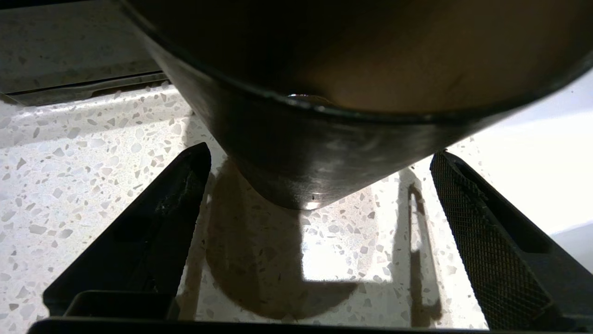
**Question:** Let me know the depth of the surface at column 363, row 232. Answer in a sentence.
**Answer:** From the viewpoint of this photo, the surface at column 363, row 232 is 5.4 in away.

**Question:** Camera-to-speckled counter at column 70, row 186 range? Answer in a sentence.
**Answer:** Looking through the camera, the speckled counter at column 70, row 186 is about 5.3 in away.

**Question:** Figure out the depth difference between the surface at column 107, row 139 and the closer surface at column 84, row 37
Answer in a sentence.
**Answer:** Compared with the surface at column 84, row 37, the surface at column 107, row 139 is farther from the lens by 1.2 in.

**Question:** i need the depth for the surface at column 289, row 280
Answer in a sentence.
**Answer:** The distance between the camera and the surface at column 289, row 280 comes out to 5.1 in.

